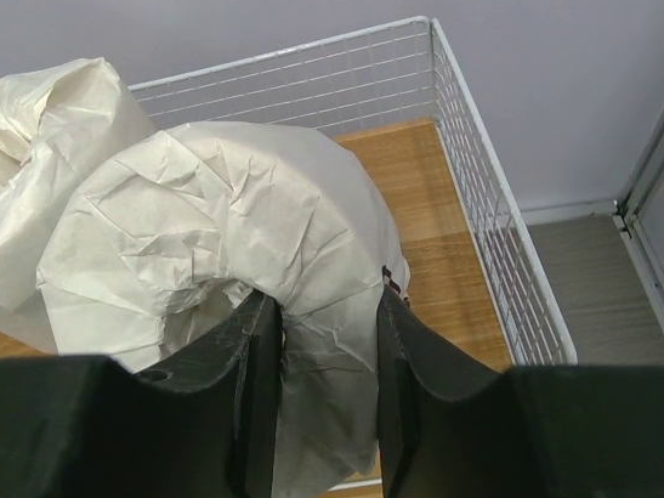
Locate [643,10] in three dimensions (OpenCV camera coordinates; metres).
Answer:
(0.316, -0.242, 0.466)

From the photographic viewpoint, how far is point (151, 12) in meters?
0.459

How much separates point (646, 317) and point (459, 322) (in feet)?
1.713

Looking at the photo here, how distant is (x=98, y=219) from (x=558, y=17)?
1.671 feet

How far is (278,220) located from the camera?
0.119 metres

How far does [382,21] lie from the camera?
1.547 ft

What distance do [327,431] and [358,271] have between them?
4.7 centimetres

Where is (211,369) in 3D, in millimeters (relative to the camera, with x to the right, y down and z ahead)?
(-20, 20, 78)

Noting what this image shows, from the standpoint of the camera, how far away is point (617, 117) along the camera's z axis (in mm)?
586

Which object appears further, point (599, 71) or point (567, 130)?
point (567, 130)

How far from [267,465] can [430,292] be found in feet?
0.525

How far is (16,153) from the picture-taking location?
0.178 metres

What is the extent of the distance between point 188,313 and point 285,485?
0.183ft

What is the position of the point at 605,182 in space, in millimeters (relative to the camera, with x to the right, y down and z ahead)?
(405, -98, 693)

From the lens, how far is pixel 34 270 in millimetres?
161

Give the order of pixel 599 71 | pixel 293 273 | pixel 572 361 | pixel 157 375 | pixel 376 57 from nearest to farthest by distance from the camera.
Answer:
pixel 157 375, pixel 293 273, pixel 572 361, pixel 376 57, pixel 599 71

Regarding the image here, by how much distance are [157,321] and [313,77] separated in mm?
443

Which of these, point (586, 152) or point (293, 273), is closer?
point (293, 273)

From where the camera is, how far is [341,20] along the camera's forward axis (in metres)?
0.469

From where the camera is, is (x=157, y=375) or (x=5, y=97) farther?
(x=5, y=97)

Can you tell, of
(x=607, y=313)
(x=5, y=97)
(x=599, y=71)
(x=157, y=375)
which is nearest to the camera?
(x=157, y=375)

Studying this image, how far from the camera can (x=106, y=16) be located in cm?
46.1

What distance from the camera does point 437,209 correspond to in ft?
0.872
